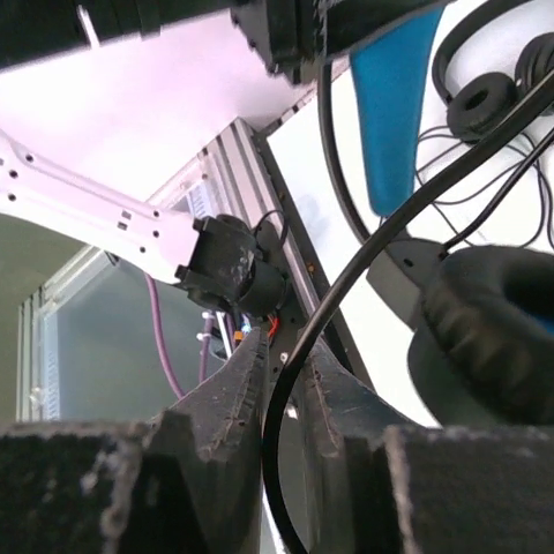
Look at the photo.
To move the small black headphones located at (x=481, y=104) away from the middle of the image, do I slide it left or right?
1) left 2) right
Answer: 2
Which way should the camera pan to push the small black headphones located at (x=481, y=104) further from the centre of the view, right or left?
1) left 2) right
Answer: 1
